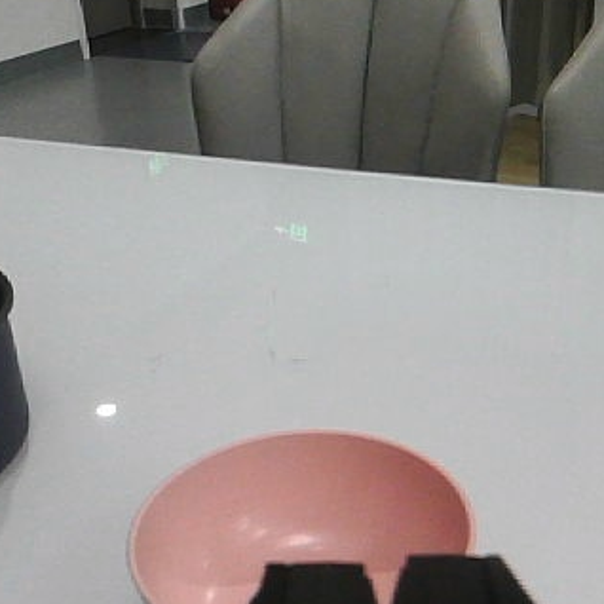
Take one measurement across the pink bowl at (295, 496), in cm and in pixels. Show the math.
Physical span: about 13.3 cm
Edges: (137, 583), (457, 489)
Span in pixels = sqrt((457 - 137)^2 + (583 - 489)^2) = 334 px
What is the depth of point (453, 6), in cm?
132.1
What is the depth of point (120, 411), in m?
0.553
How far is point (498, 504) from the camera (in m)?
0.473
